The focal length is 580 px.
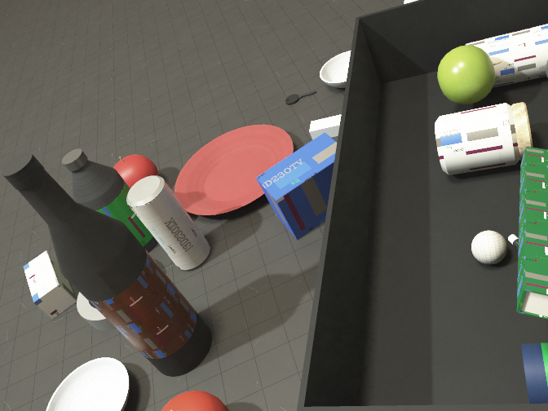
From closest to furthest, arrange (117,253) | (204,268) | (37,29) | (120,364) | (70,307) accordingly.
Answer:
(117,253) < (120,364) < (204,268) < (70,307) < (37,29)

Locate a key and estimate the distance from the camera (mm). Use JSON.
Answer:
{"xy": [297, 97], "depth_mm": 972}

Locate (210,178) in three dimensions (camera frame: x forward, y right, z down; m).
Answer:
(0.901, -0.099, -0.041)

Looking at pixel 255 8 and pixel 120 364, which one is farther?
pixel 255 8

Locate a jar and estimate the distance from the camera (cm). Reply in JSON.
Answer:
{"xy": [483, 138], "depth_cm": 64.5}

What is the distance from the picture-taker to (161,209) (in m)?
0.704

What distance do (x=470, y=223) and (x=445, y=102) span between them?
23.6 centimetres

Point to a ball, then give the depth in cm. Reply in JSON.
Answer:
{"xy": [489, 247], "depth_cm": 57.6}

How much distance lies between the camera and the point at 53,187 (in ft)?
1.677

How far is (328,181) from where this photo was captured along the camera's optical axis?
711 millimetres

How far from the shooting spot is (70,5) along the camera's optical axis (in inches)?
76.14

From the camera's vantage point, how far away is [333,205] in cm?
58.3

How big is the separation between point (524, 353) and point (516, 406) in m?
0.098

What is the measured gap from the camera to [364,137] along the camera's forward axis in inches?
29.53

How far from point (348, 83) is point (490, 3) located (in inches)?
9.60

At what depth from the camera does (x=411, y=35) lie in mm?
837

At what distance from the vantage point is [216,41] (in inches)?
49.92

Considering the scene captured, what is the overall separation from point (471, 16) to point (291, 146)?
310 millimetres

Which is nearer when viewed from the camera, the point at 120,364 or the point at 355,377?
the point at 355,377

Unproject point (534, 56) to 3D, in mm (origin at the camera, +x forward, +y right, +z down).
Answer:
(731, 332, -190)

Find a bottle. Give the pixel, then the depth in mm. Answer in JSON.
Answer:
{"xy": [115, 273], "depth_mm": 549}
